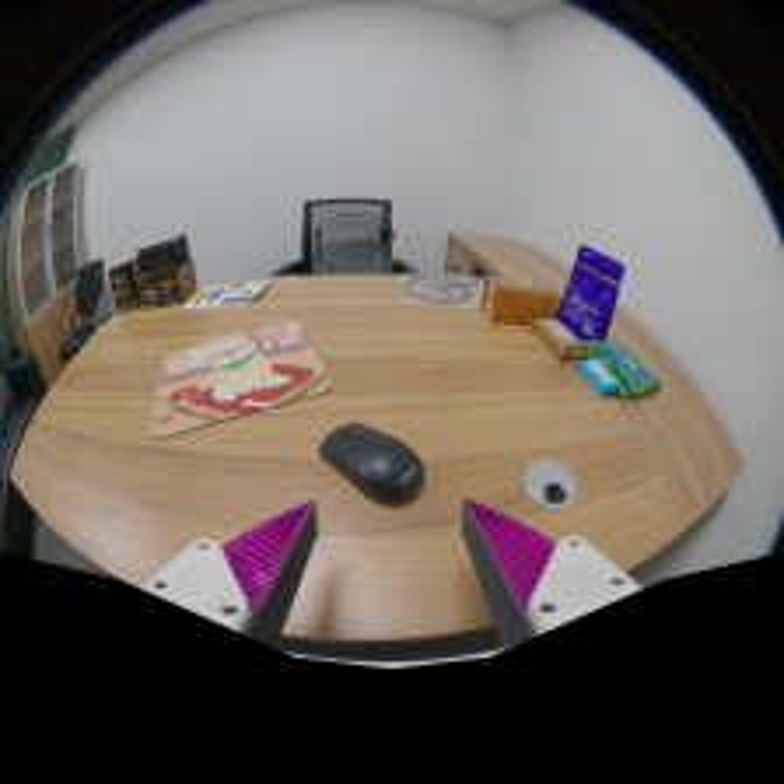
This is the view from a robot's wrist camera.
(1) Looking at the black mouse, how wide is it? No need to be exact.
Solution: About 56 millimeters, judging by the image.
